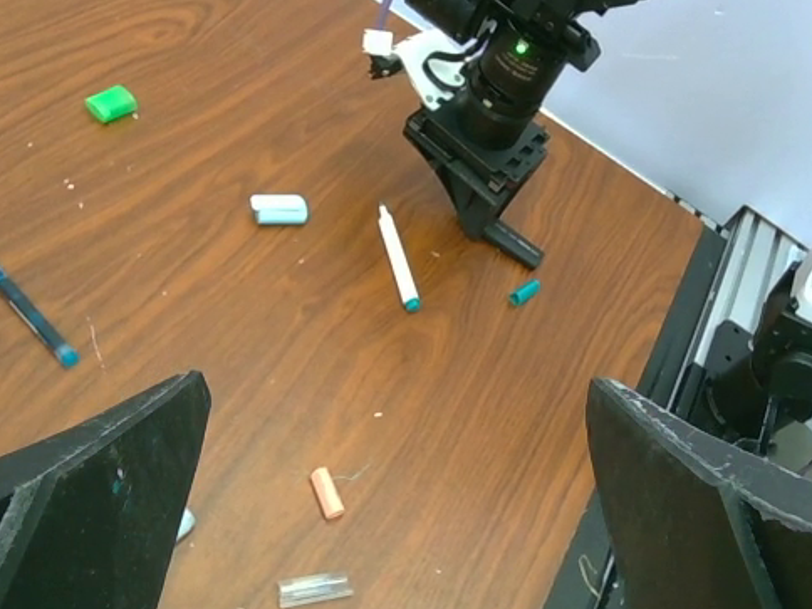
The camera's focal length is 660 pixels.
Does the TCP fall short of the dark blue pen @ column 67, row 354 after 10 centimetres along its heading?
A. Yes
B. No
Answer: A
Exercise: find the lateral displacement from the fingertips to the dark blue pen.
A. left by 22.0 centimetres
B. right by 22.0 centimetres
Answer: A
